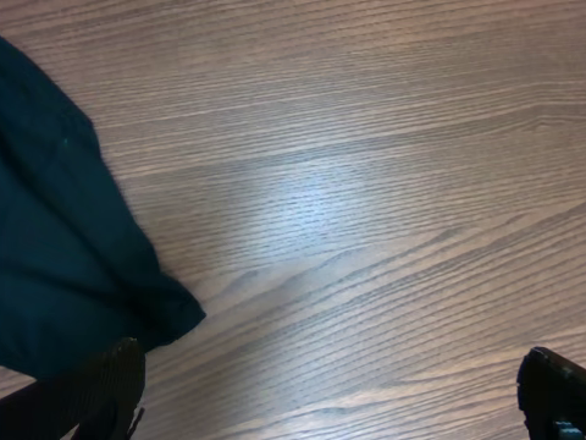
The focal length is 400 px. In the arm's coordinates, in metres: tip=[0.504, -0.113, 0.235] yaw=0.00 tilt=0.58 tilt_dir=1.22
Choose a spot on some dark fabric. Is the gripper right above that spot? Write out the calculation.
Dark fabric: pixel (55, 281)
Spot straight below the gripper: (270, 285)
Error right in the picture ≈ -0.154 m
Error up in the picture ≈ 0.004 m
Picture right, in the arm's axes = (cos(yaw), sin(yaw)) = (cos(0.00), sin(0.00)) = (1.000, 0.000)
Picture up, in the arm's axes = (-sin(yaw), cos(yaw)) = (0.000, 1.000)
Move = error right · picture right + error up · picture up = -0.154 · (1.000, 0.000) + 0.004 · (0.000, 1.000) = (-0.154, 0.004) m
New position = tip + move = (0.504, -0.113) + (-0.154, 0.004) = (0.350, -0.109) m
Distance to move = √((-0.154)² + 0.004²) = 0.154 m
Lined up (within 0.02 m)? 0.154 ≥ 0.02, so no
